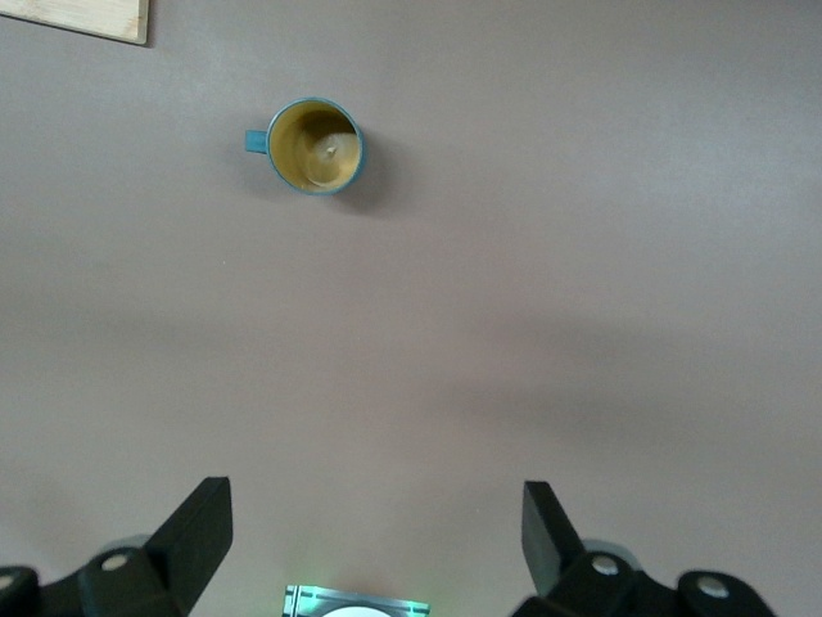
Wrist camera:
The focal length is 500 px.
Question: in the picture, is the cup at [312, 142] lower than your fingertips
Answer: No

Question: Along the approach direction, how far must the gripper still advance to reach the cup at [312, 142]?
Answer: 378 millimetres

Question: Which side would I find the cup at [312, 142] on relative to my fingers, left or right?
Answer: Left

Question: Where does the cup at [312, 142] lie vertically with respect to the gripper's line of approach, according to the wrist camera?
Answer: Up 193 millimetres

